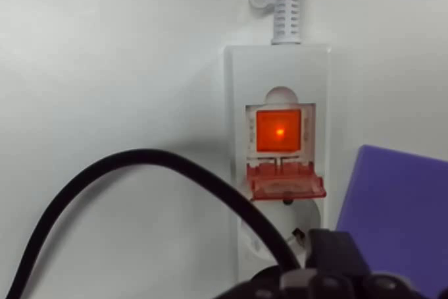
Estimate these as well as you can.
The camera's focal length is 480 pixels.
> In the displayed image, does the bright red-orange switch lie down or up relative to the white power strip?
Down
> Is the bright red-orange switch narrow enough for gripper fingers that max out at 2 inches?
Yes
